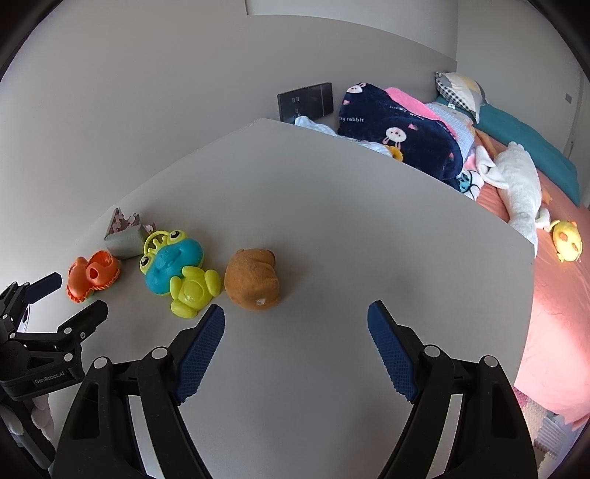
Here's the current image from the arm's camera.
Query: need distance the dark blanket located at (398,129) to the brown plush located at (253,280)
A. 22 centimetres
B. 42 centimetres
C. 12 centimetres
D. 79 centimetres
Result: B.
Query: Does the dark blanket located at (398,129) or the brown plush located at (253,280) sit farther from the camera?
A. the brown plush
B. the dark blanket
Result: B.
Query: What depth does the camera see the frog located at (177,269) at?
A. 30 centimetres
B. 4 centimetres
C. 8 centimetres
D. 15 centimetres
Result: D.
Query: Is pixel (358,130) further away from the camera than pixel (240,293)?
A. Yes
B. No
Result: A.
Query: Estimate how far from the lens pixel (233,212) is.
A. 10 centimetres
B. 22 centimetres
C. 14 centimetres
D. 6 centimetres
Result: B.
Query: Who's farther from the camera here, pixel (308,318) or pixel (374,78)?
A. pixel (308,318)
B. pixel (374,78)
Result: B.
Query: How far does pixel (196,235) lie from the point of view of this shot?
A. 36 centimetres
B. 20 centimetres
Result: B.
